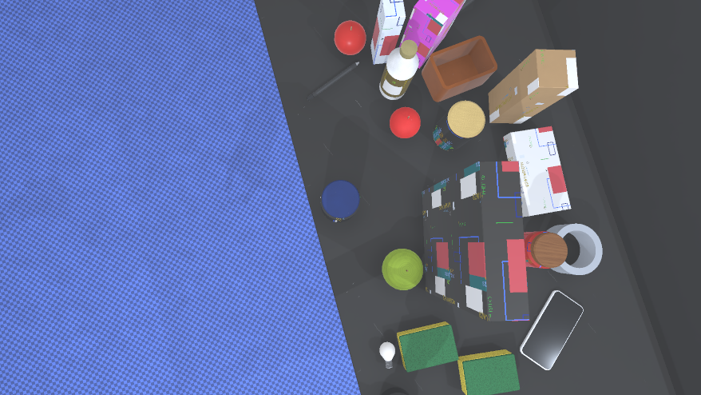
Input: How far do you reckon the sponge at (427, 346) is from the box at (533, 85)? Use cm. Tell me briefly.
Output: About 52.4 centimeters, straight-line.
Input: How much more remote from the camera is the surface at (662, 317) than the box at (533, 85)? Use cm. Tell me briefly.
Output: Something like 21.3 centimeters.
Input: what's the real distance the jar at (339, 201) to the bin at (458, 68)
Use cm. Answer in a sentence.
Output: It comes to 43.0 centimeters.
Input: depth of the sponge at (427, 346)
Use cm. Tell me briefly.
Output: 73.4 centimeters from the camera.
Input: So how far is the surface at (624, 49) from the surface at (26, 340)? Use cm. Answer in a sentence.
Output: That's roughly 224.7 centimeters.
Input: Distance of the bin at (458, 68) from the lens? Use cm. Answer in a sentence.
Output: I'd say 84.0 centimeters.
